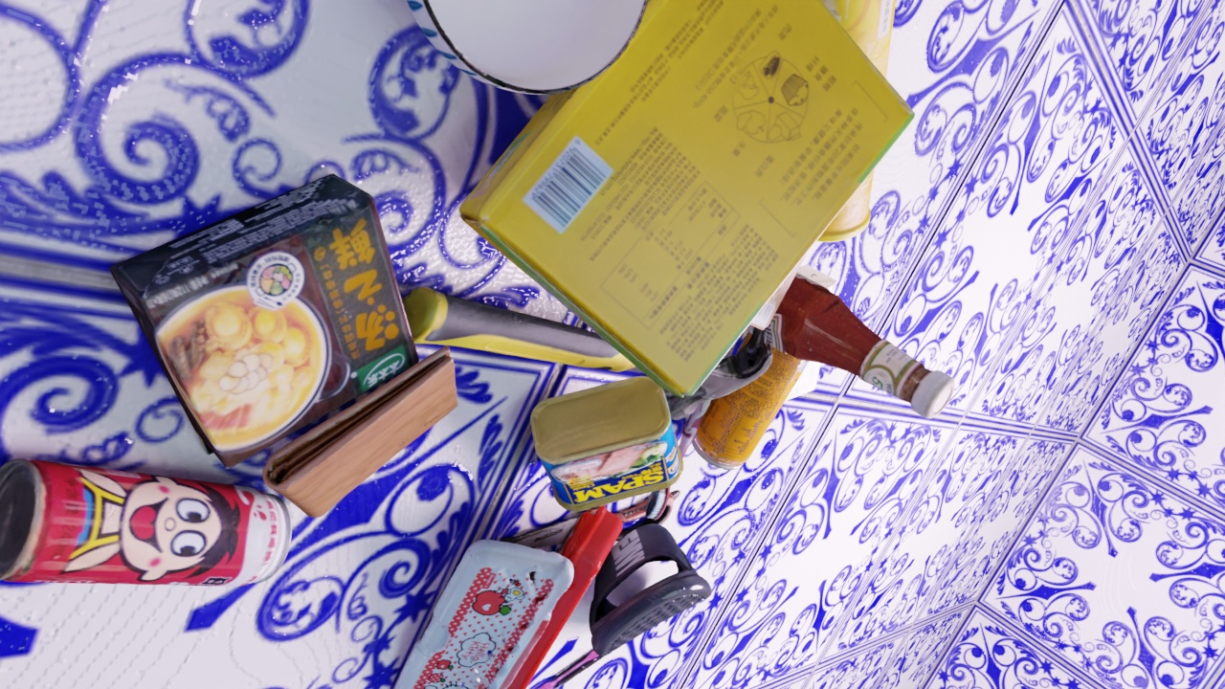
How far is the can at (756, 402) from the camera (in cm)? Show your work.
Endpoints: (779, 350), (709, 463)
Real size: about 11.7 cm
Size in the image = sqrt((779 - 709)^2 + (463 - 350)^2) = 133 px
Focal length: about 880 px
Depth = focal length * real size / size in the image = 880 * 11.7 / 133 = 77.4 cm
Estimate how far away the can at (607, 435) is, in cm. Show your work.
Endpoints: (539, 459), (673, 424)
Real size: about 10.1 cm
Size in the image = sqrt((673 - 539)^2 + (459 - 424)^2) = 138 px
Depth = focal length * real size / size in the image = 880 * 10.1 / 138 = 64.4 cm
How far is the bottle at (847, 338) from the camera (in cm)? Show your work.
Endpoints: (776, 303), (953, 384)
Real size: about 14.9 cm
Size in the image = sqrt((953 - 776)^2 + (384 - 303)^2) = 195 px
Depth = focal length * real size / size in the image = 880 * 14.9 / 195 = 67.2 cm
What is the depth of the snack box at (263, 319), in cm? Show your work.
Endpoints: (164, 369), (388, 252)
Real size: about 12.7 cm
Size in the image = sqrt((388 - 164)^2 + (369 - 252)^2) = 253 px
Depth = focal length * real size / size in the image = 880 * 12.7 / 253 = 44.2 cm
